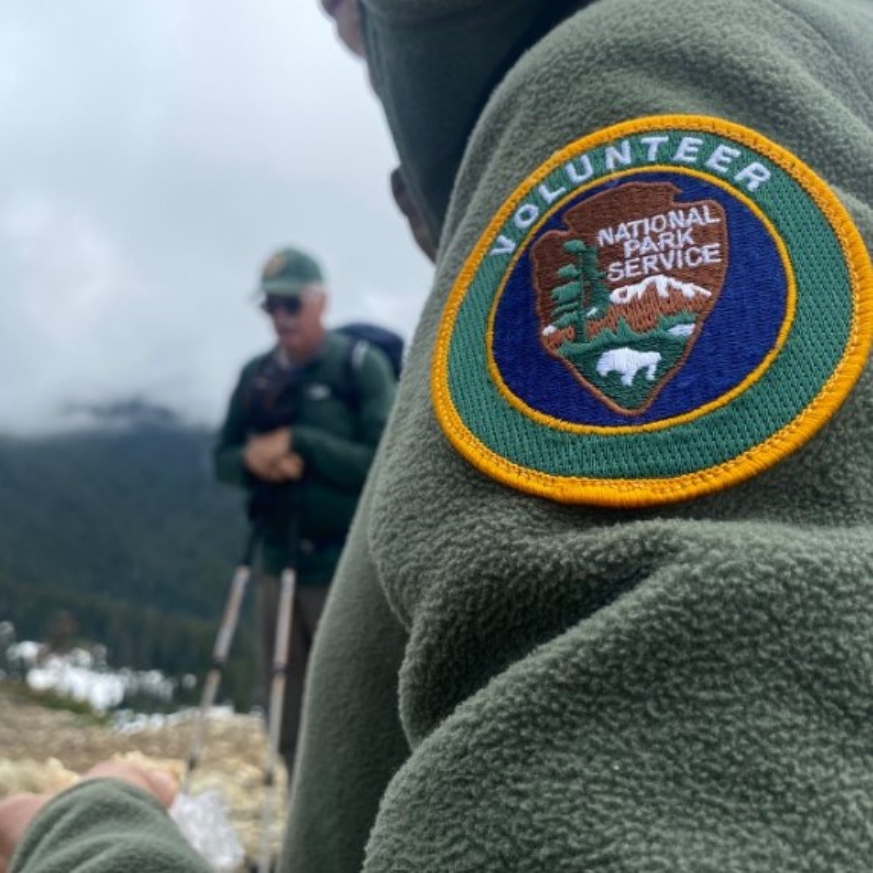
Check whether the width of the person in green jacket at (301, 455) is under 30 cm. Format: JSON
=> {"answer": false}
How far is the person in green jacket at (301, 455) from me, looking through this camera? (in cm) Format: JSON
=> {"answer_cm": 485.7}
